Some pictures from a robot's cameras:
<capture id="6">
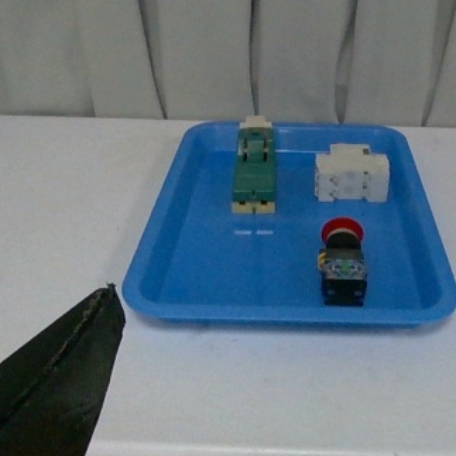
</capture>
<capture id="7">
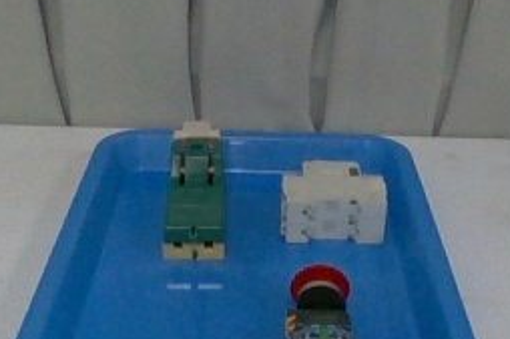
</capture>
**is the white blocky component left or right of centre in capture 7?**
right

